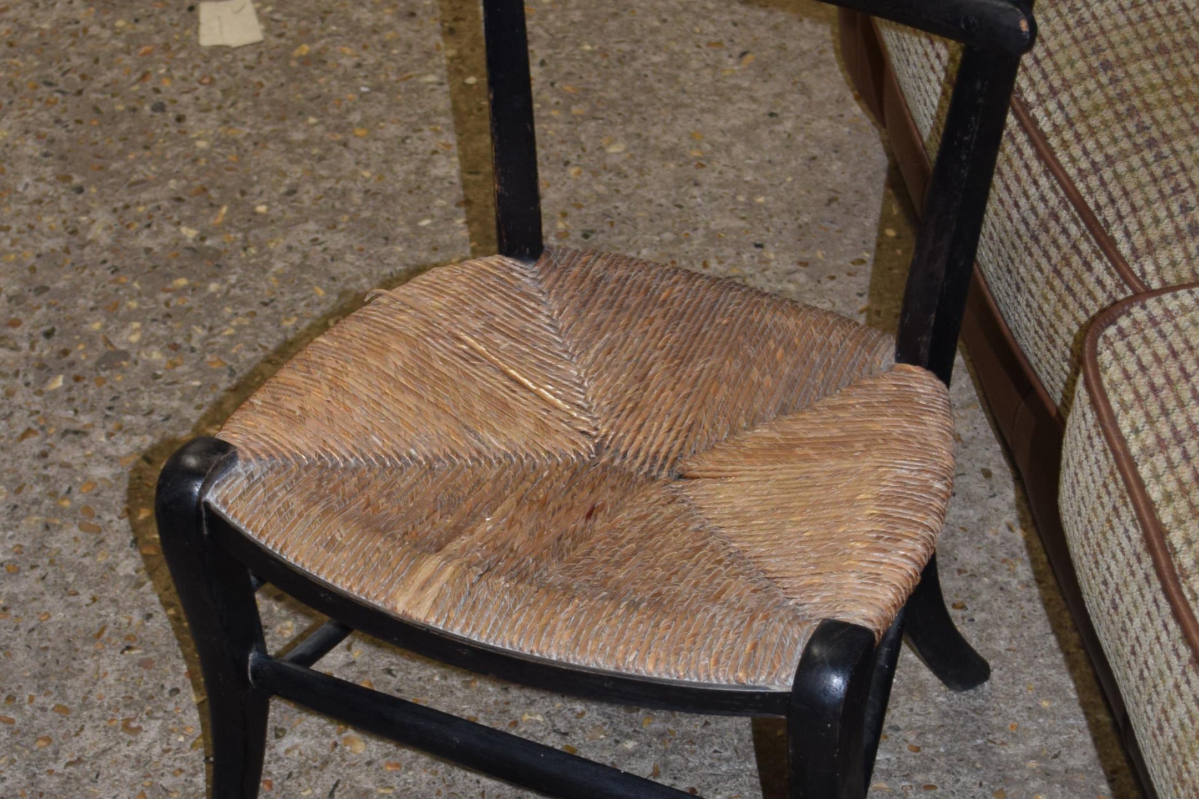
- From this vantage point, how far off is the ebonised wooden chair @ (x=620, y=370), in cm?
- 168.8 cm.
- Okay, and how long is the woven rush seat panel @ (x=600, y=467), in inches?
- 16.0 in.
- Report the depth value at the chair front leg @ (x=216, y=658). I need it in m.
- 1.684 m.
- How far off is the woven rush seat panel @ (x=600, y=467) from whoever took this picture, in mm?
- 1635 mm.
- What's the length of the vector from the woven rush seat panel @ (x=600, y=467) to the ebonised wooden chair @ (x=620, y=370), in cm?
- 7.8 cm.
